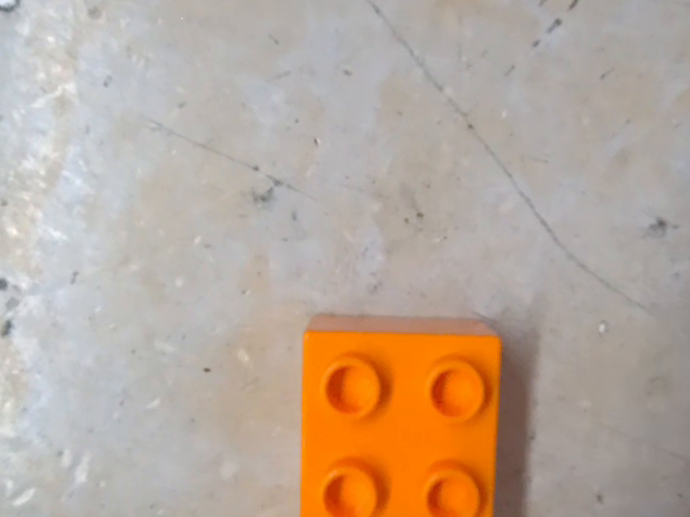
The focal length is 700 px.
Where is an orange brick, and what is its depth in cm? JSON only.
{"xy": [396, 375], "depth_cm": 11.1}
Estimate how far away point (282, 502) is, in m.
0.135
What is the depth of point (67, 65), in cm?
12.6
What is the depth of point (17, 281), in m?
0.130
